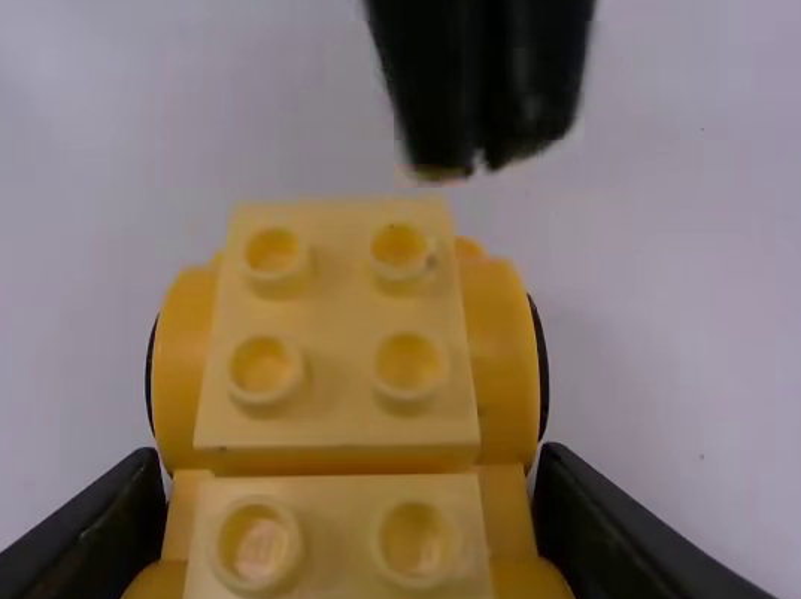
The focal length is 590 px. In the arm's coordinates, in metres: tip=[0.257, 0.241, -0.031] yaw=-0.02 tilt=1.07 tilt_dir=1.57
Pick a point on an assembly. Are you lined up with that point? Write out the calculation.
Assembly: pixel (330, 416)
Spot straight below the gripper: (352, 480)
Gap right in the image ≈ -0.001 m
Gap up in the image ≈ -0.002 m
Image right, in the arm's axes = (cos(yaw), sin(yaw)) = (cos(-0.02), sin(-0.02)) = (1.000, -0.020)
Image up, in the arm's axes = (-sin(yaw), cos(yaw)) = (0.020, 1.000)
Move = gap right * image right + gap up * image up = -0.001 * (1.000, -0.020) + (-0.002) * (0.020, 1.000) = (-0.001, -0.002) m
New position = tip + move = (0.257, 0.241) + (-0.001, -0.002) = (0.256, 0.239) m
Distance to move = sqrt((-0.001)^2 + (-0.002)^2) = 0.002 m
Lined up (within 0.02 m)? 0.002 < 0.02, so yes
